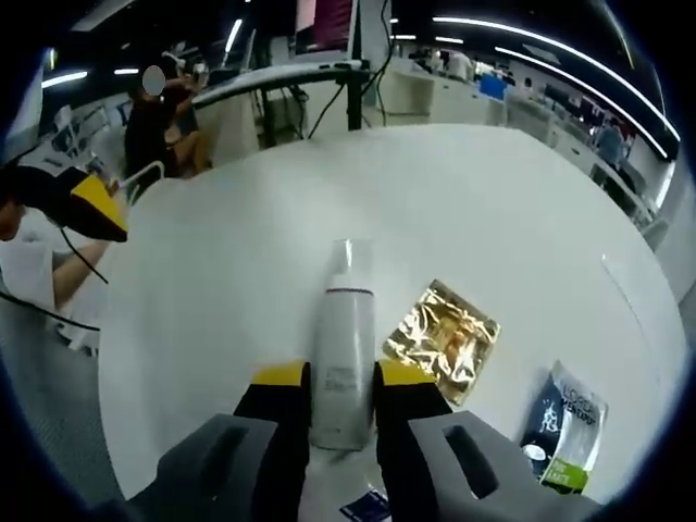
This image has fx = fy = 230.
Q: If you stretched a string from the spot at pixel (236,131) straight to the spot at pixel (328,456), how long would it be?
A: ~169.3 centimeters.
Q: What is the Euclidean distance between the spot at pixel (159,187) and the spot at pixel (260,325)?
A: ~35.1 centimeters.
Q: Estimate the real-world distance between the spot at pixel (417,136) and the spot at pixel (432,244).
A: ~28.4 centimeters.
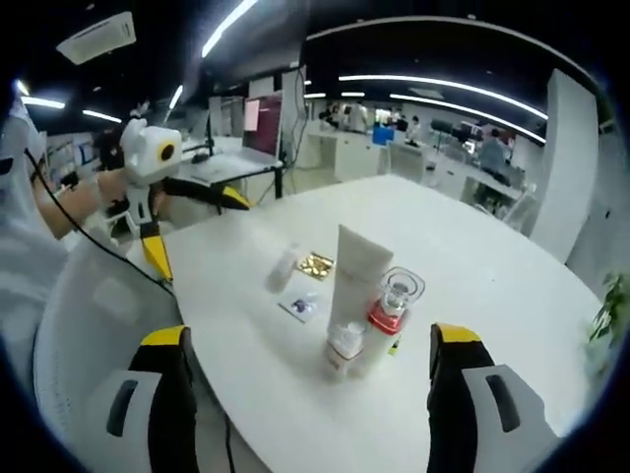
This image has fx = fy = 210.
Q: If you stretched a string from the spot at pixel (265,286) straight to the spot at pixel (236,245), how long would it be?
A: ~16.0 centimeters.
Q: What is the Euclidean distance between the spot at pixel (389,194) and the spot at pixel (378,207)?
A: ~17.5 centimeters.
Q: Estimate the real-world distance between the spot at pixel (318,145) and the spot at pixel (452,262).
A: ~351.5 centimeters.
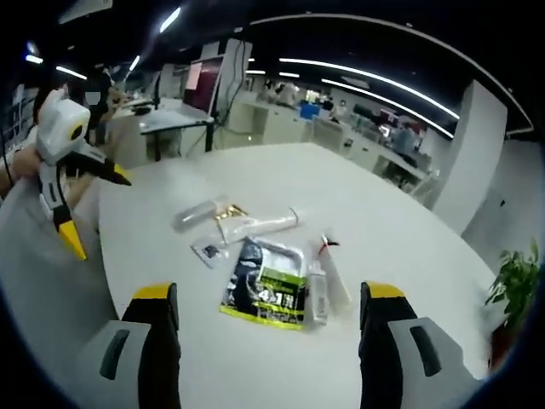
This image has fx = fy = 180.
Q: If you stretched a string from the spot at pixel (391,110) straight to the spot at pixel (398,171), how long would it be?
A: ~230.3 centimeters.
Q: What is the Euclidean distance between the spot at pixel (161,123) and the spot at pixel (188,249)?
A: ~45.4 centimeters.
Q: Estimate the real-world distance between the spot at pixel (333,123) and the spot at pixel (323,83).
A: ~343.6 centimeters.
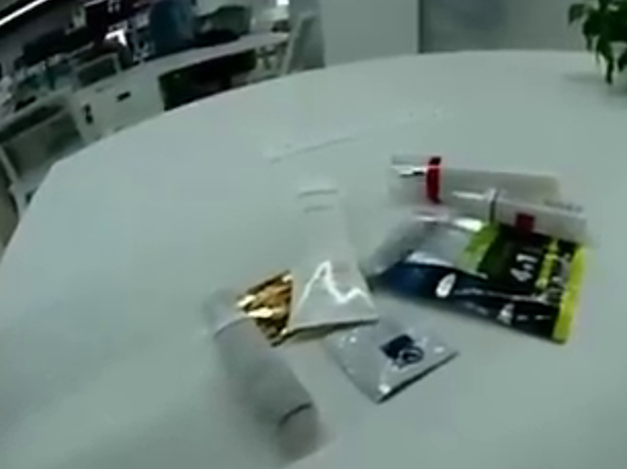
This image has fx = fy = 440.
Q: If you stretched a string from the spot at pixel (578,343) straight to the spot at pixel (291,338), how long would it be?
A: ~19.5 centimeters.
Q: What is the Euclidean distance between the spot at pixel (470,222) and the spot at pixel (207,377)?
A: ~25.5 centimeters.
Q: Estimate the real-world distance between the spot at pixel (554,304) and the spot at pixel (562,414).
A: ~9.5 centimeters.
